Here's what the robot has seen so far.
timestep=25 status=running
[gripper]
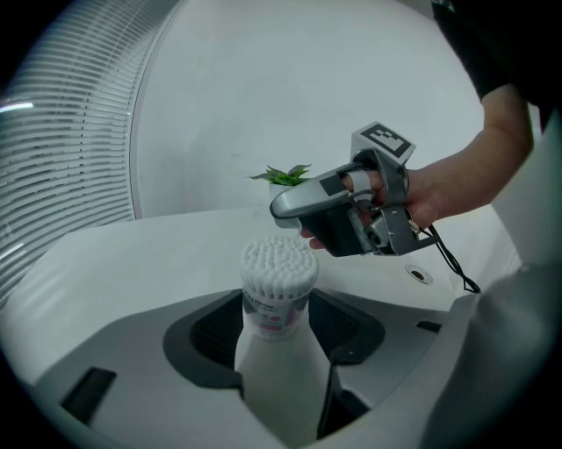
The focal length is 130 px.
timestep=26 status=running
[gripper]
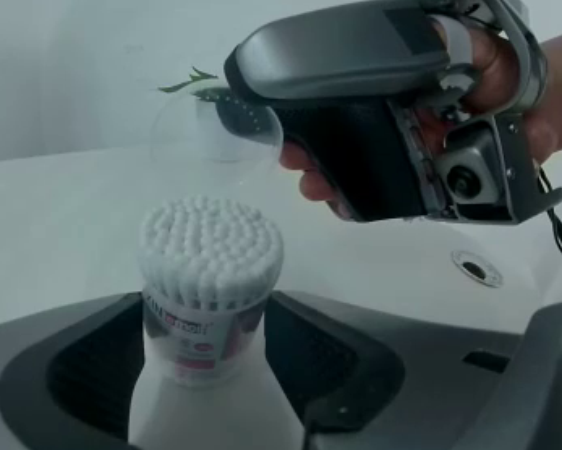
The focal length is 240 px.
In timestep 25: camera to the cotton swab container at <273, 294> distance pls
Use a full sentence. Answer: From the lens, the cotton swab container at <273, 294> is about 71 millimetres away.
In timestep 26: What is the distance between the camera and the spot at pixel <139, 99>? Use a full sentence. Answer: The z-distance from the camera to the spot at pixel <139, 99> is 492 millimetres.
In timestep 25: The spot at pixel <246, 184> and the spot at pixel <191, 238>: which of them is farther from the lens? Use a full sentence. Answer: In terms of distance to the camera, between the spot at pixel <246, 184> and the spot at pixel <191, 238> the larger belongs to the spot at pixel <246, 184>.
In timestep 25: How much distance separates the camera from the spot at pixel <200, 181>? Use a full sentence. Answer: The photo places the spot at pixel <200, 181> at a depth of 648 millimetres.
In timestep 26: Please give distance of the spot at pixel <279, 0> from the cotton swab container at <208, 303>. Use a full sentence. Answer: The real-world distance between the spot at pixel <279, 0> and the cotton swab container at <208, 303> is approximately 626 millimetres.
